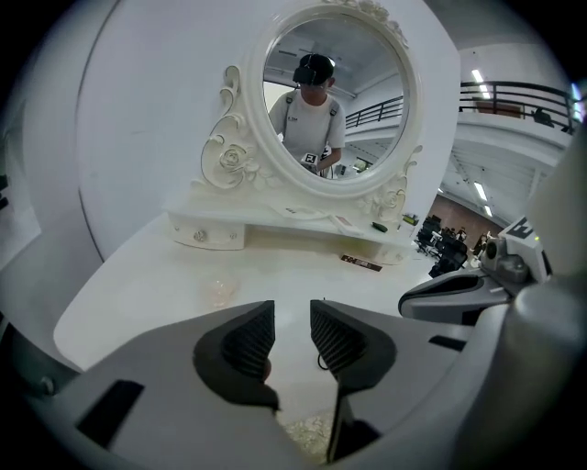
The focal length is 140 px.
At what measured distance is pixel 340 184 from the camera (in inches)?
14.46

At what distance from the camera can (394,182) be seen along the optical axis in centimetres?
39.2

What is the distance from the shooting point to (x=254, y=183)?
0.34 m

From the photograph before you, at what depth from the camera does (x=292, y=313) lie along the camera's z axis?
0.670ft

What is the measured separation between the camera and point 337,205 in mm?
407

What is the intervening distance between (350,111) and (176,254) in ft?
20.47

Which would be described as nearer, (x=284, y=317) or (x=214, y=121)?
(x=284, y=317)

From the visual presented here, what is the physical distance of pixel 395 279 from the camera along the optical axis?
347 mm

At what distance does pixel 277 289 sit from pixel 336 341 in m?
0.19

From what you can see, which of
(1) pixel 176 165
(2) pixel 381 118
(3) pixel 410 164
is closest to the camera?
(1) pixel 176 165

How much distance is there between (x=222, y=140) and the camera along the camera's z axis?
0.893 feet

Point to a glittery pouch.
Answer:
(307, 435)

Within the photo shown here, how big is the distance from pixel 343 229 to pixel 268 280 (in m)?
0.19

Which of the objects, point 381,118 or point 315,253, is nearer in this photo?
point 315,253

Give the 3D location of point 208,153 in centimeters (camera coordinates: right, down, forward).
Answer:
(-20.6, -19.5, 27.6)

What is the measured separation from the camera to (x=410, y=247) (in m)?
0.38

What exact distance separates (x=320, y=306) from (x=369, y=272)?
0.33 m

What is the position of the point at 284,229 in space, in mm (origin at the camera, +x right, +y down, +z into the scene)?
(-28, -13, 421)
